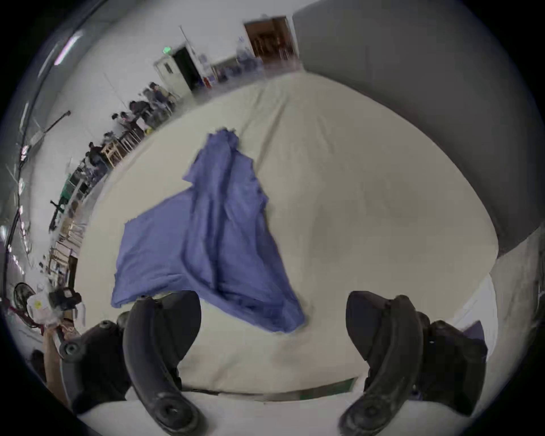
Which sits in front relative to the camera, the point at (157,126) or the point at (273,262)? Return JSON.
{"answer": "point at (273,262)"}
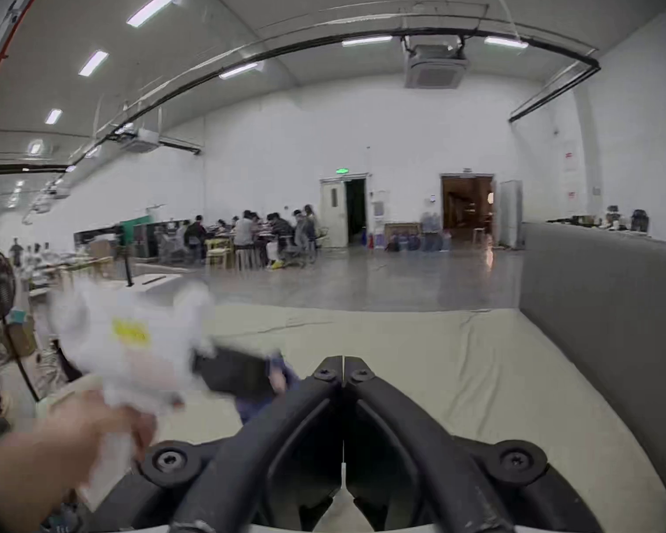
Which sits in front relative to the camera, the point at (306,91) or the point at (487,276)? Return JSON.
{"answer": "point at (487,276)"}
